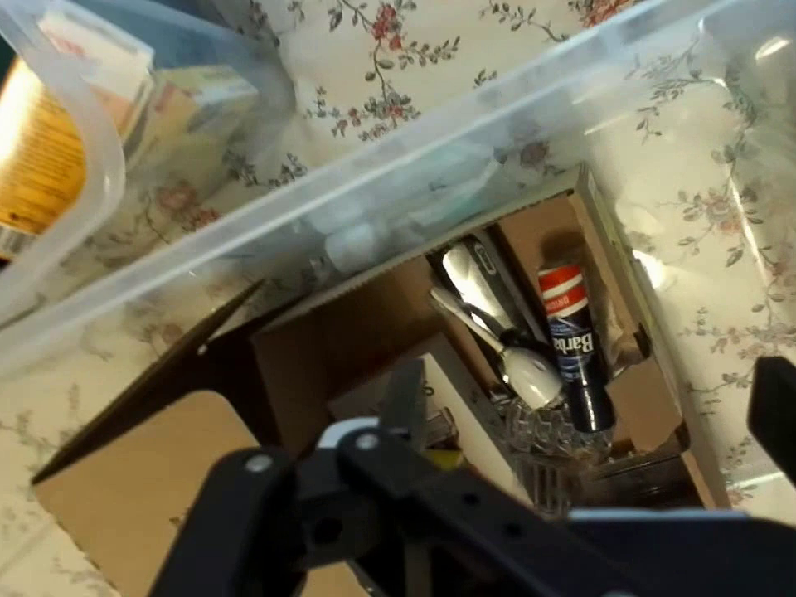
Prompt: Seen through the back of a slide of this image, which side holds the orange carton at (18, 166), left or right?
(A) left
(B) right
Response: B

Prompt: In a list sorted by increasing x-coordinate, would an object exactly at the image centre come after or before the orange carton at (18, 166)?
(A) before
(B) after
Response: B

